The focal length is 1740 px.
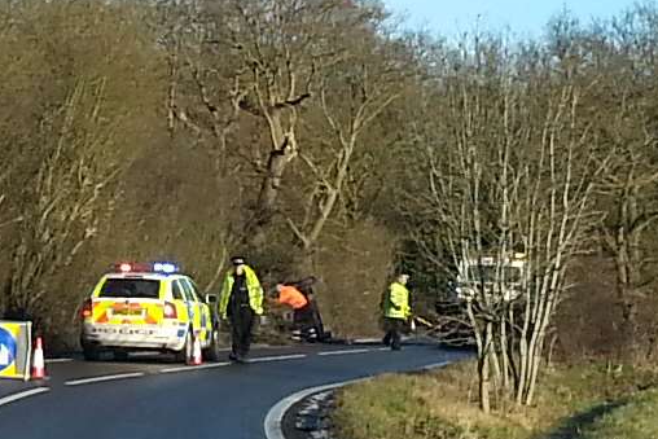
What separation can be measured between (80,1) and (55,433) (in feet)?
59.2

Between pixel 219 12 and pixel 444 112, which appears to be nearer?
pixel 444 112

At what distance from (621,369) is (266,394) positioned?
12.0m

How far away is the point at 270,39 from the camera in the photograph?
4436 centimetres

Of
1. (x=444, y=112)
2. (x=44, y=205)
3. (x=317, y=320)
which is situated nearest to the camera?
(x=444, y=112)

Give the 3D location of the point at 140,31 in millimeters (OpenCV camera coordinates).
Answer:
(-3851, -3836, 35727)

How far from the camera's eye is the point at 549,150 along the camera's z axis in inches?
904

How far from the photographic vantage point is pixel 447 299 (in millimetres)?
24396

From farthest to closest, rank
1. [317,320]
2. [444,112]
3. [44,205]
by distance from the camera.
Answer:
[317,320] → [44,205] → [444,112]

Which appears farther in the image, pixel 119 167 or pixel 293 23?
pixel 293 23

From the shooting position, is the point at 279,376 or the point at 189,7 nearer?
the point at 279,376

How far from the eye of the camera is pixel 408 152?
27.3 meters

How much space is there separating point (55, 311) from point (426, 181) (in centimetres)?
1047

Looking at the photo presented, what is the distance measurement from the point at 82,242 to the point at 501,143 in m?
12.0

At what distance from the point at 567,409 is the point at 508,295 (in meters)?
3.77

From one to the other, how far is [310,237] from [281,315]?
4.22 m

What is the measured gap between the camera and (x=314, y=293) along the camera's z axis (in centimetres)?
4341

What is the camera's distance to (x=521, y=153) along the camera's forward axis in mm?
22766

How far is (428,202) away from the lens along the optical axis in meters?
23.4

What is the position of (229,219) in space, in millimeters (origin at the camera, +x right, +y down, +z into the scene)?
(-2357, 1, 41396)

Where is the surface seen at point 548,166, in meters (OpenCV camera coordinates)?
(2.90, -0.70, 22.99)

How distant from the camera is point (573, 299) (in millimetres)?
31780

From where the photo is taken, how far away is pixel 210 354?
99.3 feet
